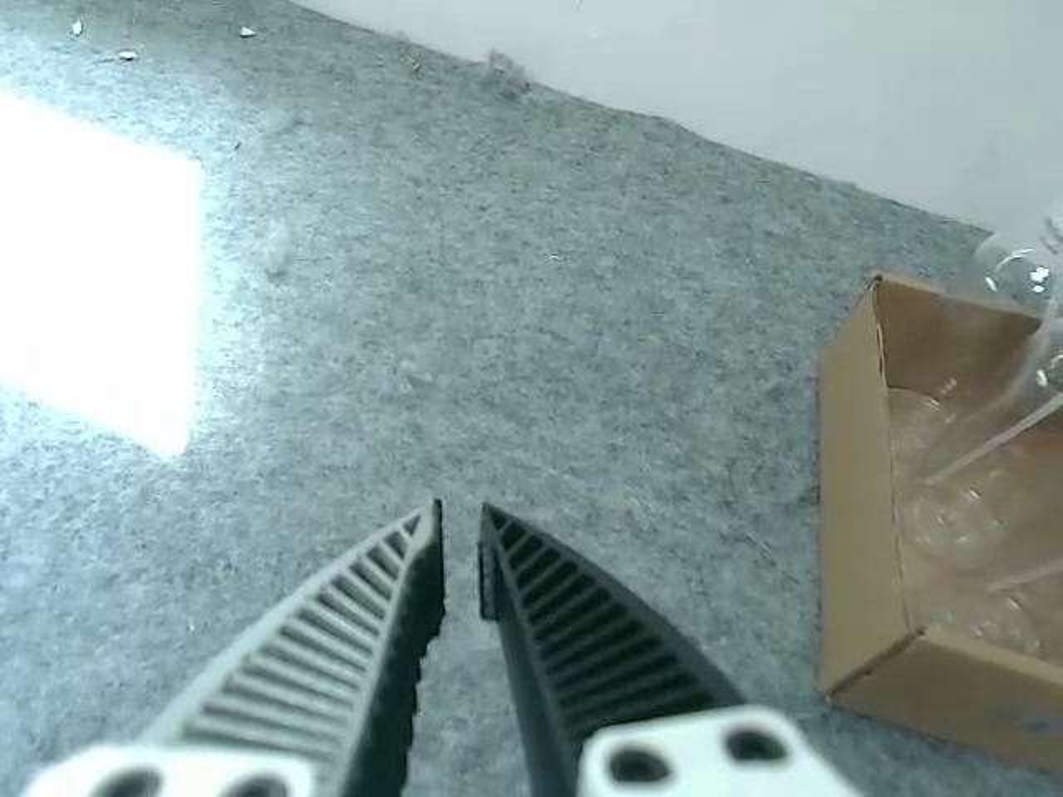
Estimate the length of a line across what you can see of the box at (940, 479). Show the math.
Real size ~ 17.4 cm
Edge pixels: (940, 293), (940, 738)
Size in the image = 738 - 293 = 445 px
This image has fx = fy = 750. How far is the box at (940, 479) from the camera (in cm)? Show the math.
Depth = focal length * real size / size in the image = 750 * 17.4 / 445 = 29.3 cm
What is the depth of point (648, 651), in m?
0.095
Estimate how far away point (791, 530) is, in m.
0.307
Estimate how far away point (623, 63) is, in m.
0.506
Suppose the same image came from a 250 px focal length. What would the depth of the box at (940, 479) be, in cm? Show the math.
Depth = focal length * real size / size in the image = 250 * 17.4 / 445 = 9.8 cm
